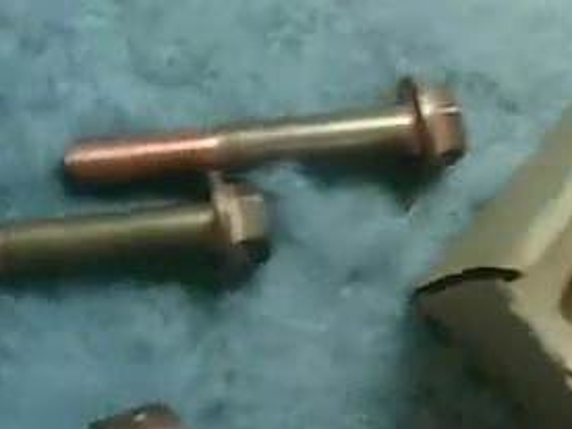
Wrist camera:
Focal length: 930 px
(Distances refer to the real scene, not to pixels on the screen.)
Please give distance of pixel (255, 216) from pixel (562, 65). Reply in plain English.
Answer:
7.8 cm
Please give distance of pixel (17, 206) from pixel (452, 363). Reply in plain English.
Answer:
8.8 cm
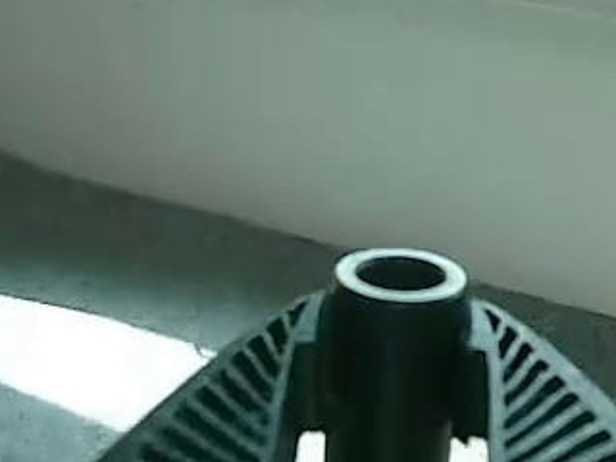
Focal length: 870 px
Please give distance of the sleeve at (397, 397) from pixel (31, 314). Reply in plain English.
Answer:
57.1 cm
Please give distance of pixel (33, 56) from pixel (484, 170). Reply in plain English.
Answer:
41.9 cm
